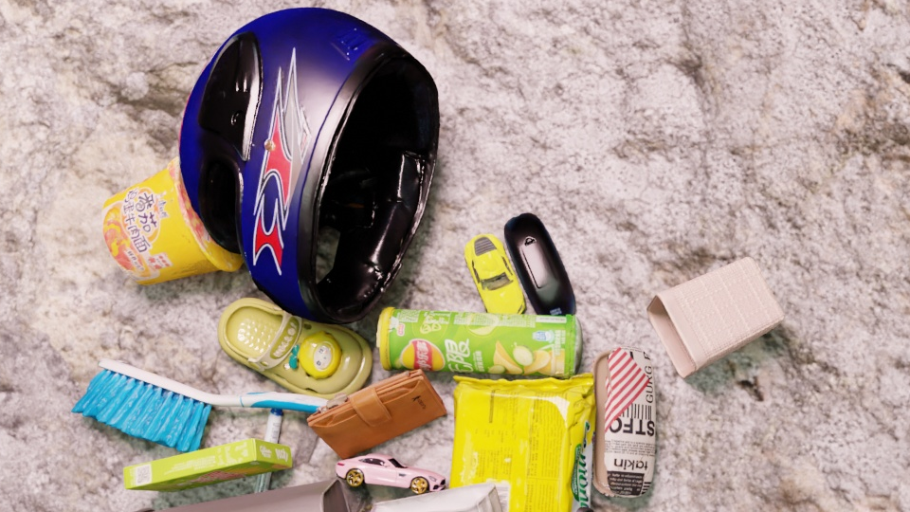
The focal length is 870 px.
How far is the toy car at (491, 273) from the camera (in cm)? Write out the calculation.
Edges: (478, 234), (513, 314)
Physical size ~ 9.9 cm
Size in the image = sqrt((513 - 478)**2 + (314 - 234)**2) = 87 px
Distance from the camera = focal length * physical size / size in the image = 870 * 9.9 / 87 = 99.0 cm
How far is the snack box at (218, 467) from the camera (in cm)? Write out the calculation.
Edges: (124, 483), (290, 448)
Physical size ~ 18.5 cm
Size in the image = sqrt((290 - 124)**2 + (483 - 448)**2) = 170 px
Distance from the camera = focal length * physical size / size in the image = 870 * 18.5 / 170 = 94.7 cm
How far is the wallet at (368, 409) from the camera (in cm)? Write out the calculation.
Edges: (321, 438), (434, 388)
Physical size ~ 13.3 cm
Size in the image = sqrt((434 - 321)**2 + (438 - 388)**2) = 124 px
Distance from the camera = focal length * physical size / size in the image = 870 * 13.3 / 124 = 93.3 cm
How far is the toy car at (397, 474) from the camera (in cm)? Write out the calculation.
Edges: (335, 467), (446, 478)
Physical size ~ 12.2 cm
Size in the image = sqrt((446 - 335)**2 + (478 - 467)**2) = 112 px
Distance from the camera = focal length * physical size / size in the image = 870 * 12.2 / 112 = 94.8 cm
